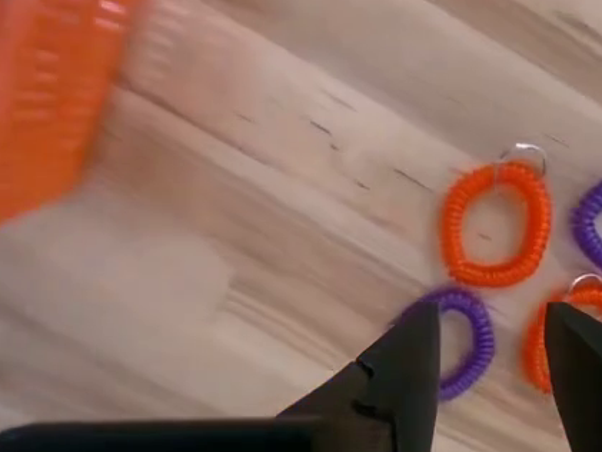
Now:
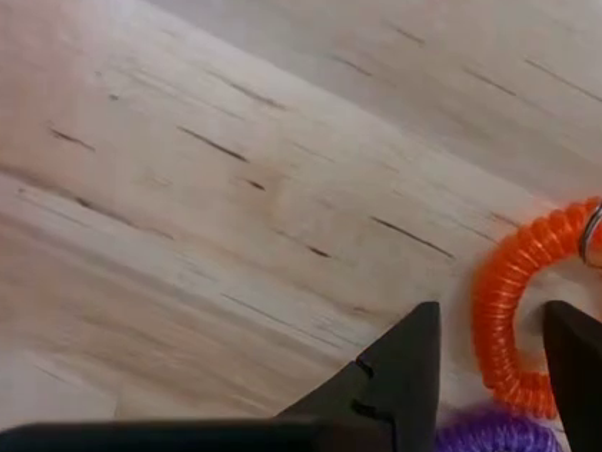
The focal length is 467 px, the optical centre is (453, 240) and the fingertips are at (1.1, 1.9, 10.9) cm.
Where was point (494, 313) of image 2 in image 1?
[450, 226]
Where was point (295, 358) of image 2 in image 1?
[341, 249]
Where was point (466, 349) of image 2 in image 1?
[435, 246]
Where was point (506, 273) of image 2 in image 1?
[457, 202]
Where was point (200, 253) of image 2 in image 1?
[300, 182]
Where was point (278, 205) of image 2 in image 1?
[344, 159]
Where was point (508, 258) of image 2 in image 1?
[457, 192]
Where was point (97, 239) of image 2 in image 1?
[245, 170]
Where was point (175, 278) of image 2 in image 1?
[282, 195]
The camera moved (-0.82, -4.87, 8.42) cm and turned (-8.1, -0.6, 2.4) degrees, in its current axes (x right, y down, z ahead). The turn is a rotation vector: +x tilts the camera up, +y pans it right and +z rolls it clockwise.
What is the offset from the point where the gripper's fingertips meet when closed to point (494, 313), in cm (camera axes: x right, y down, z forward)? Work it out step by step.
In image 1: (450, 226)
Lens distortion: small
Without the rotation = (450, 226) rotated by (8.1, 0.6, -2.4) degrees = (453, 159)
Parallax in y = 159 - 313 = -154 px
Pixels from centre = 159 - 240 = -81 px
Depth = (focal length * move down - pixels from centre * move ahead) / parallax = (467 * (-4.87) - (-81) * 8.42) / (-154) = (-2274.29 - (-682.02)) / (-154) = -1592.27 / (-154) = 10.3 cm
Right of the camera = (x - centre x) * depth / focal length = (494 - 453) * 10.3 / 467 = 0.9 cm
Down from the camera = (y - centre y) * depth / focal length = (313 - 240) * 10.3 / 467 = 1.6 cm
From the fingertips = (right, down, depth) - fingertips = (0.9, 1.6, 10.3) - (1.1, 1.9, 10.9) = (-0.2, -0.3, -0.6) cm
Between the fingers? yes
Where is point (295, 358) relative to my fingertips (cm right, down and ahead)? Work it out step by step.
In image 1: (341, 249)
Lens distortion: small
Without the rotation = (341, 249) rotated by (8.1, 0.6, -2.4) degrees = (345, 187)
Parallax in y = 187 - 358 = -171 px
Pixels from centre = 187 - 240 = -53 px
Depth = (focal length * move down - pixels from centre * move ahead) / parallax = (467 * (-4.87) - (-53) * 8.42) / (-171) = (-2274.29 - (-446.26)) / (-171) = -1828.03 / (-171) = 10.7 cm
Right of the camera = (x - centre x) * depth / focal length = (295 - 453) * 10.7 / 467 = -3.6 cm
Down from the camera = (y - centre y) * depth / focal length = (358 - 240) * 10.7 / 467 = 2.7 cm
From the fingertips = (right, down, depth) - fingertips = (-3.6, 2.7, 10.7) - (1.1, 1.9, 10.9) = (-4.7, 0.8, -0.2) cm
Between the fingers? maybe
